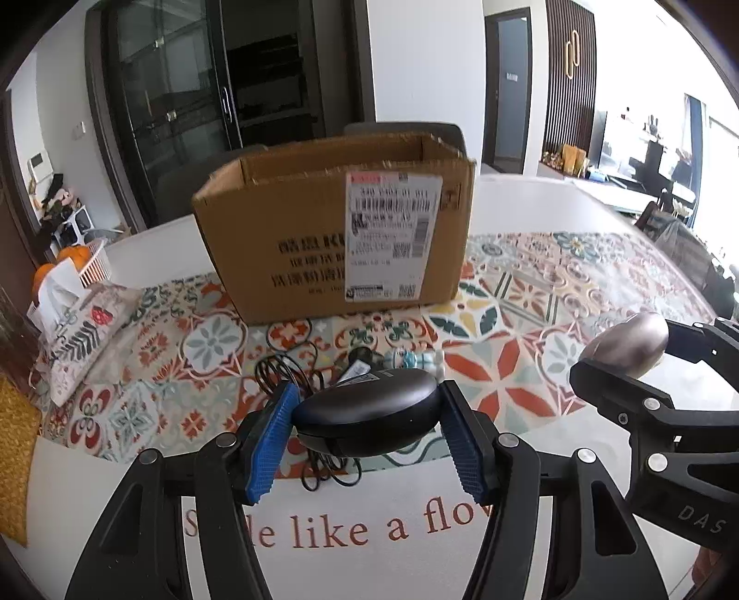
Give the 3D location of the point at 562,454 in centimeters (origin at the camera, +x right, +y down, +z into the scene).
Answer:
(16.0, 11.5, 17.0)

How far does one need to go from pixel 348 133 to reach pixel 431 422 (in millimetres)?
813

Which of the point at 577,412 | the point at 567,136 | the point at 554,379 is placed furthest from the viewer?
the point at 567,136

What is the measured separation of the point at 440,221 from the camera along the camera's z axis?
22.4cm

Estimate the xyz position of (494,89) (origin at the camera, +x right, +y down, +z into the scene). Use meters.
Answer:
(1.579, -2.768, 2.416)

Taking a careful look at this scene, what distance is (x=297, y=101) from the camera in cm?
247.4

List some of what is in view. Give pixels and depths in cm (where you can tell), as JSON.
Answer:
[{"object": "open cardboard box", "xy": [332, 240], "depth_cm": 22.8}, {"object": "bench", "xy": [415, 554], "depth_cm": 13.7}, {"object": "dark rounded case", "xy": [367, 422], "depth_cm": 9.3}, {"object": "fabric pouch", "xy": [85, 332]}]

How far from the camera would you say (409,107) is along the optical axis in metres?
1.123

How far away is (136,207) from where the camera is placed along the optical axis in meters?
1.244

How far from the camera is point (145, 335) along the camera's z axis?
0.970 feet

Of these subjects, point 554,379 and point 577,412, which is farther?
point 554,379

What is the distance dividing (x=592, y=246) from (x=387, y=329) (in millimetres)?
417

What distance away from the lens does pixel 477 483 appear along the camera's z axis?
66 millimetres

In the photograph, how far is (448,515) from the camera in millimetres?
155

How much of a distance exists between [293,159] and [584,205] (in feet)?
2.158

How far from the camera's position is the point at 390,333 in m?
0.276

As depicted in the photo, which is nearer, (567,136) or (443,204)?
(443,204)

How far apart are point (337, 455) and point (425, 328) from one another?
7.81 inches
